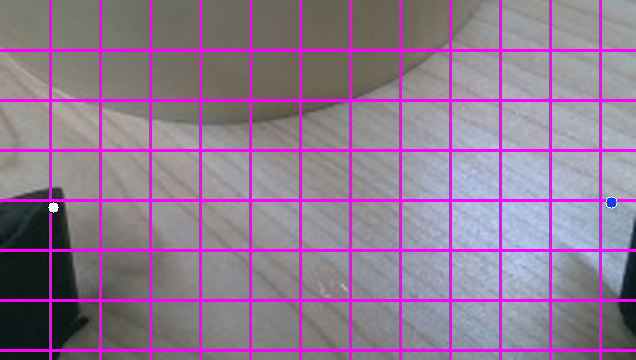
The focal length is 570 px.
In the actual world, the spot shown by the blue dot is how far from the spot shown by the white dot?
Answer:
approx. 0.095 m
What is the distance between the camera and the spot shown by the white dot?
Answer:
approx. 0.077 m
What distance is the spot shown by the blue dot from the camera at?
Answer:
approx. 0.105 m
